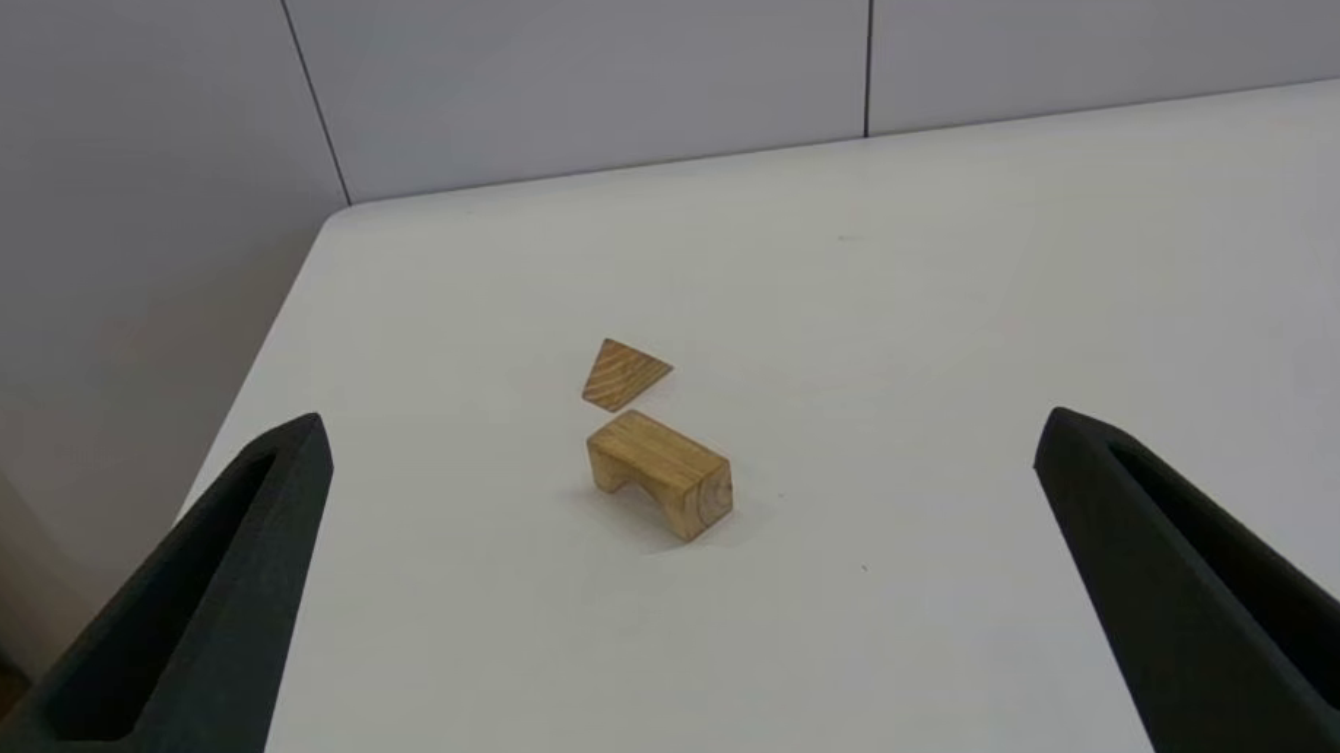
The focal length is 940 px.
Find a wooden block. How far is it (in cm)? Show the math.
Position in the image: (644, 456)
Endpoints: (595, 432), (727, 513)
Size in pixels = √((727 − 595)² + (513 − 432)²) = 155 px
Actual size ≈ 6.8 cm
Distance from the camera = focal length × actual size / size in pixels = 940 × 6.8 / 155 = 41.2 cm
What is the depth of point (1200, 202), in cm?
57.3
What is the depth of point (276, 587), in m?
0.10
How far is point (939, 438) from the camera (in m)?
0.44
